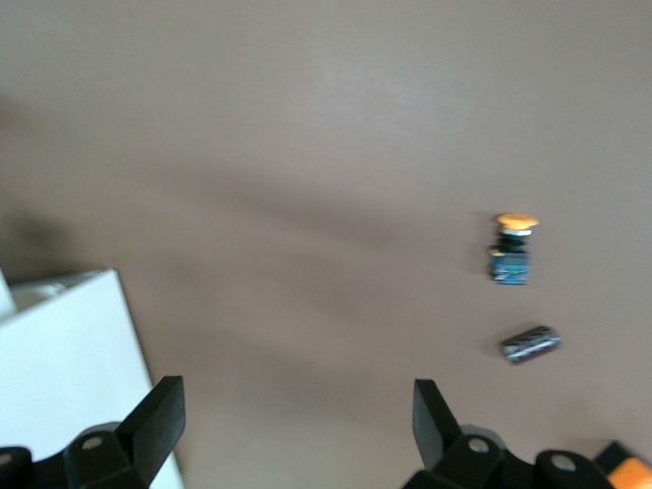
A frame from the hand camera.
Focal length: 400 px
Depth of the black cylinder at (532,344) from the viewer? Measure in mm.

The range from the camera to the black cylinder at (532,344) is 485 mm.

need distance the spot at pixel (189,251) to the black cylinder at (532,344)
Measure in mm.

Taking depth into account, the spot at pixel (189,251) and the black cylinder at (532,344) are 444 mm apart.

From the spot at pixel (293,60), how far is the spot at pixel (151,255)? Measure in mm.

The distance from the spot at pixel (293,60) to the spot at pixel (151,255) is 297 mm.

